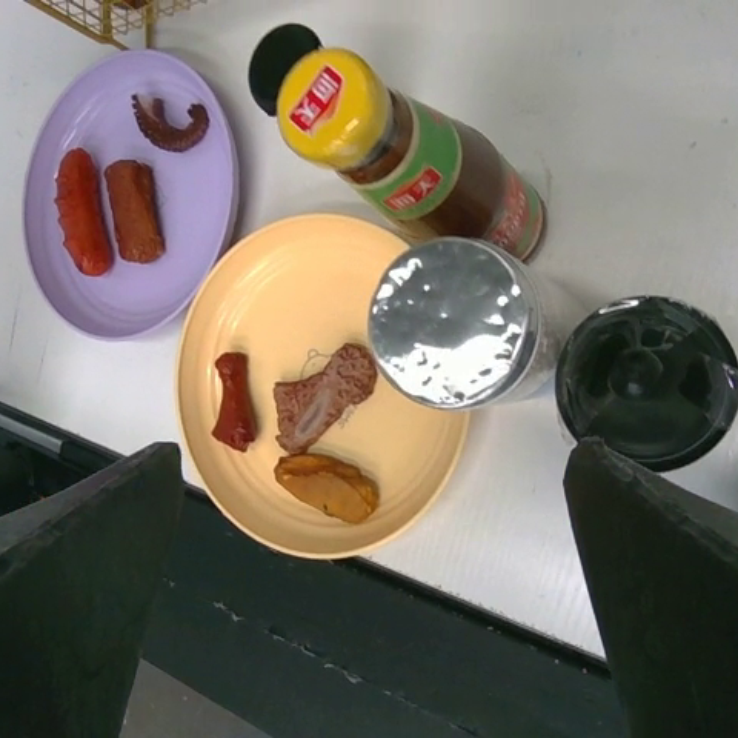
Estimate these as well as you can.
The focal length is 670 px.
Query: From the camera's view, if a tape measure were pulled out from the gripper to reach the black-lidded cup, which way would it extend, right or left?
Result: Right.
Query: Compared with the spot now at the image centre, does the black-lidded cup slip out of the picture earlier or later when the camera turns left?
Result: Earlier.
